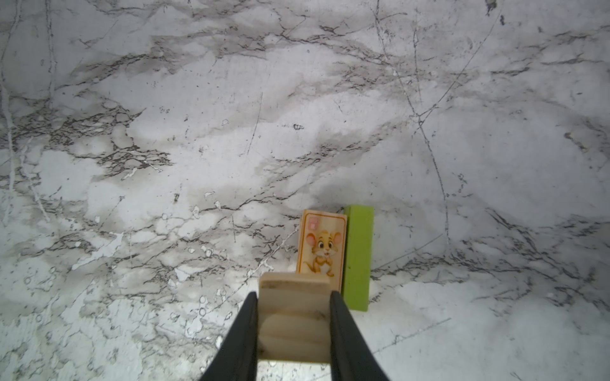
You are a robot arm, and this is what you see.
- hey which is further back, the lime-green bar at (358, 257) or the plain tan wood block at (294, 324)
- the lime-green bar
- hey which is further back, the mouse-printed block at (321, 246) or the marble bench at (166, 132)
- the marble bench
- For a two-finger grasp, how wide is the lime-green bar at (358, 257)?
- 1.6 cm
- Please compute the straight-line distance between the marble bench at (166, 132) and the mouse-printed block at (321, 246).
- 16.2 cm
